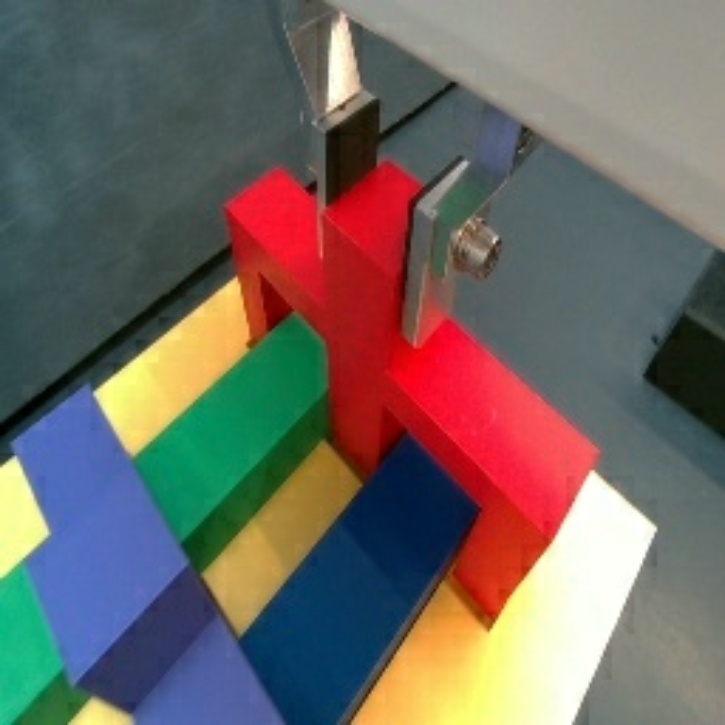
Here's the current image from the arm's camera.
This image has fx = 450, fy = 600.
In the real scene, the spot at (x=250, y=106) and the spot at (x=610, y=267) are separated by 12.0 inches, point to point.
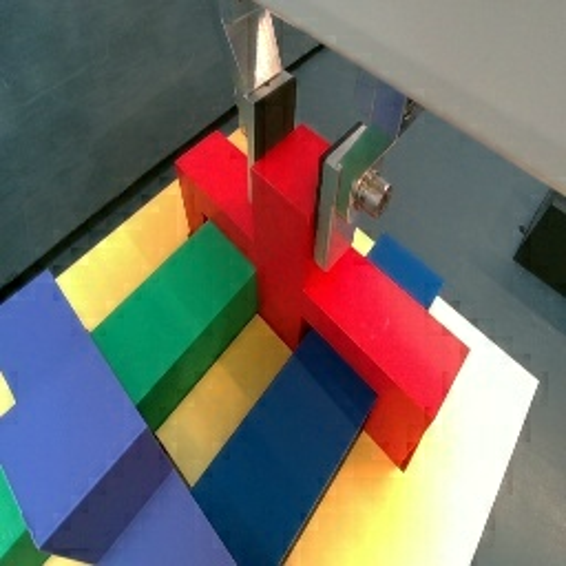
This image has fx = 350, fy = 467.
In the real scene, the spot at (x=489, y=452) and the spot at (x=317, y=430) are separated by 3.6 inches, point to point.
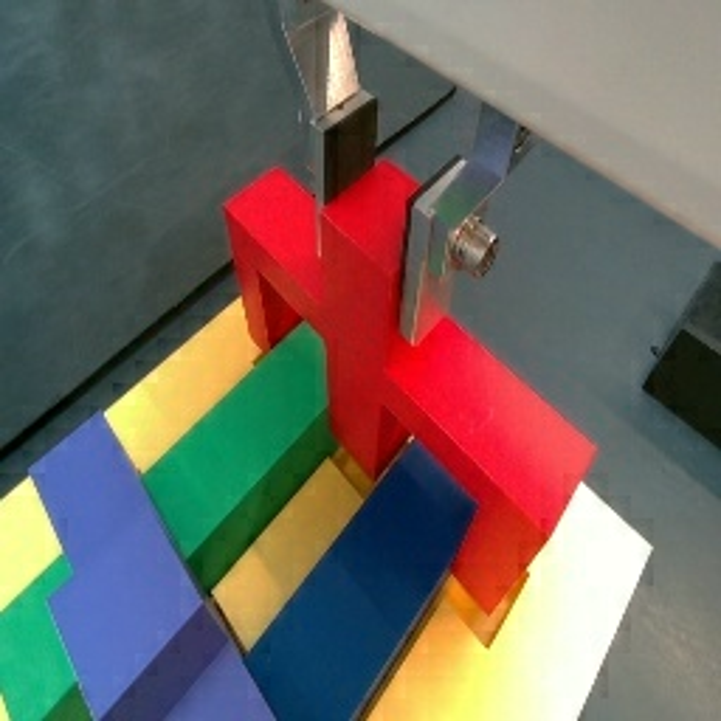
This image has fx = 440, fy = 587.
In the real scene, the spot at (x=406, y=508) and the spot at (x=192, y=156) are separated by 10.5 inches, point to point.
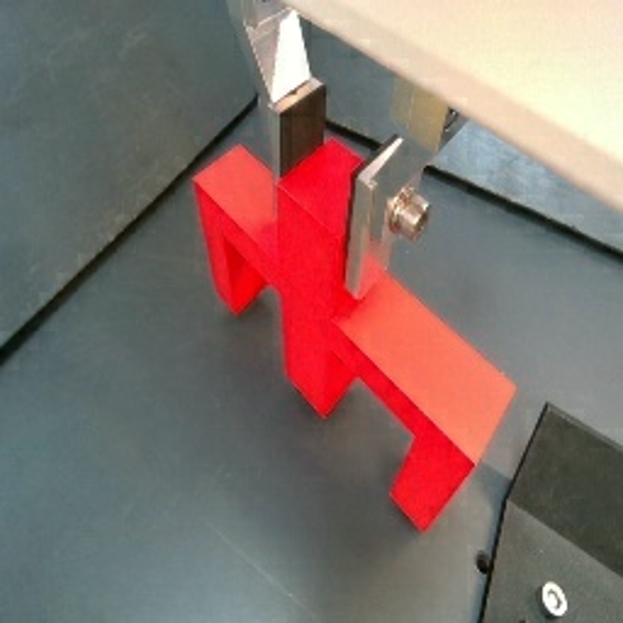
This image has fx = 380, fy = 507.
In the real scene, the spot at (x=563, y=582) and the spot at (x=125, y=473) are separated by 8.4 inches, point to point.
